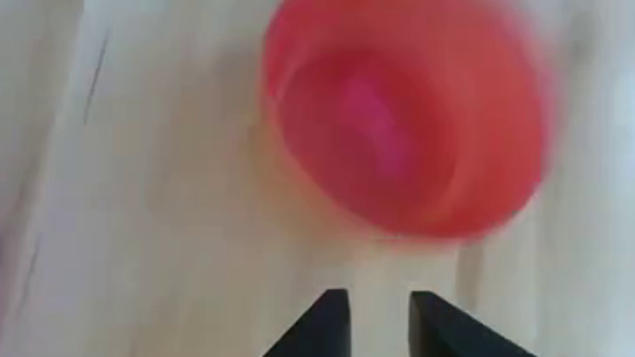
pixel [147, 41] depth from viewpoint (centimeters): 24.1
pixel [40, 322] observed depth (centimeters): 20.8
measured depth of pixel [230, 45] (centimeters): 24.9
depth reading for pixel [95, 229] (centimeters): 22.0
distance between pixel [230, 45] and pixel [446, 107] (centimeters): 9.5
